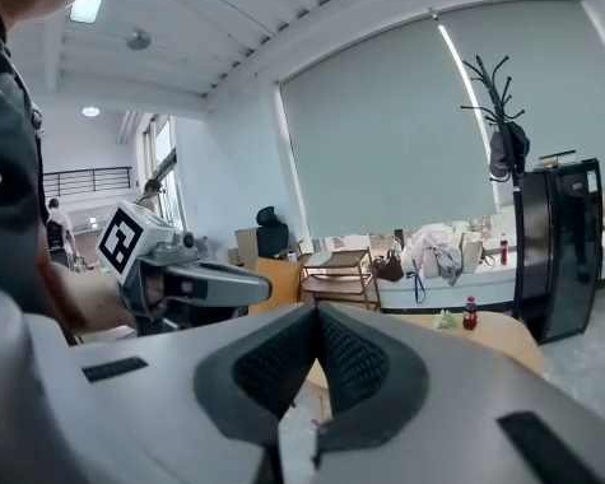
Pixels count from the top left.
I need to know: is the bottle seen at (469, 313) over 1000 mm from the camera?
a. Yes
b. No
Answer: b
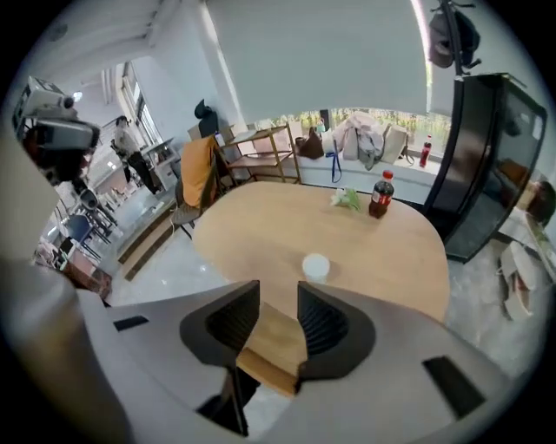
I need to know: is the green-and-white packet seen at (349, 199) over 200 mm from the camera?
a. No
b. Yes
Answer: b
